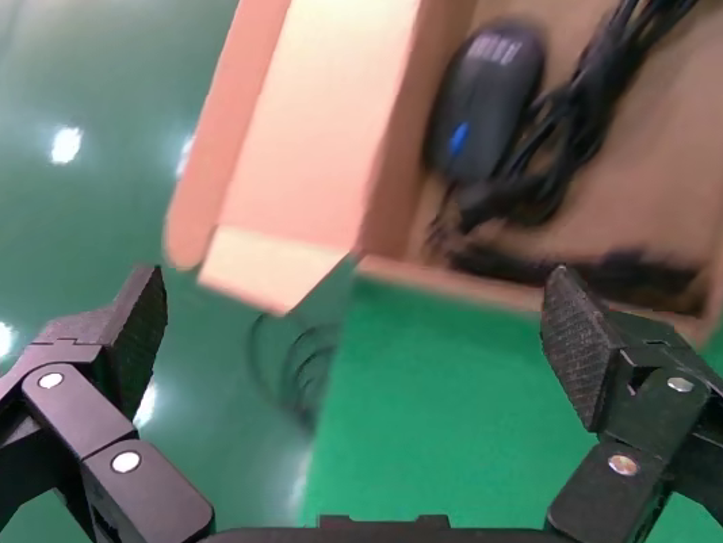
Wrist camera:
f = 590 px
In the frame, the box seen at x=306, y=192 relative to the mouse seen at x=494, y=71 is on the left.
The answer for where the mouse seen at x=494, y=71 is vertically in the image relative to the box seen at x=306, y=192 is up.
